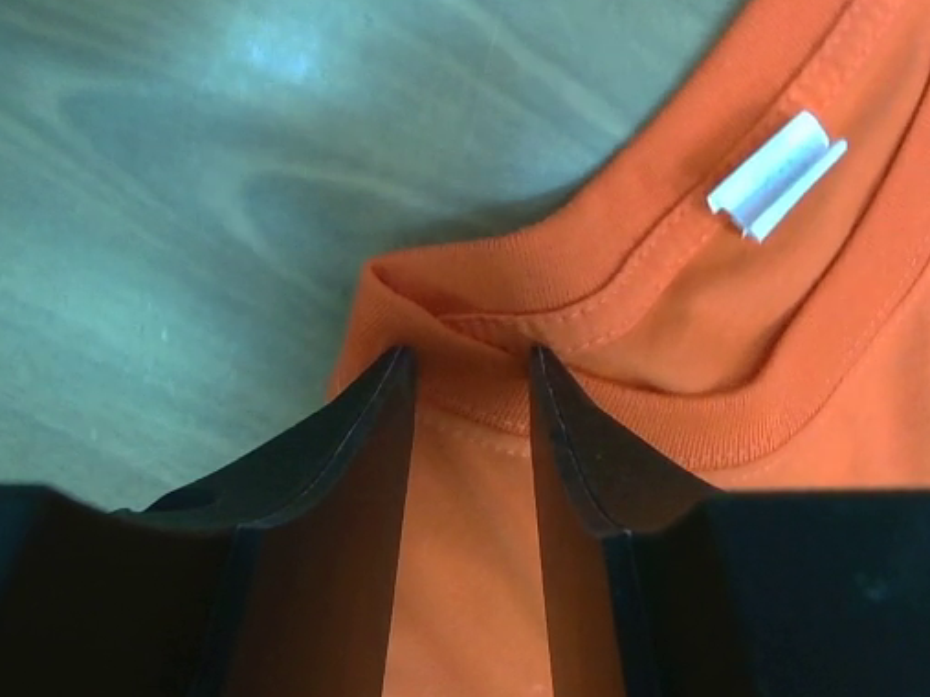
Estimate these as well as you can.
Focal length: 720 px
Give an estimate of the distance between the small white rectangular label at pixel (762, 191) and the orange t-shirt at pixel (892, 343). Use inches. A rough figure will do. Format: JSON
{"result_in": 2}

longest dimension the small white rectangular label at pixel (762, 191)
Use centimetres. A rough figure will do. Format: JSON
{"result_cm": 3}

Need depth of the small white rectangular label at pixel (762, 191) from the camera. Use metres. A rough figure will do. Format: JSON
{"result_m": 0.16}

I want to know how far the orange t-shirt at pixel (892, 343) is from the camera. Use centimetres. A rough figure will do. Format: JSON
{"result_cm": 18}

